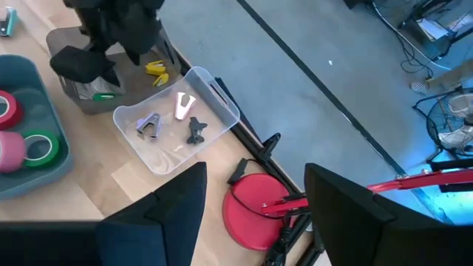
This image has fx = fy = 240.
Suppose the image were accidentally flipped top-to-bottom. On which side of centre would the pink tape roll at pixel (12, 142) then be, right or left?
left
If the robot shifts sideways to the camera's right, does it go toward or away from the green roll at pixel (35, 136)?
away from
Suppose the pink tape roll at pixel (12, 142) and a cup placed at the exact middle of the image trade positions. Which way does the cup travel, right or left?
left
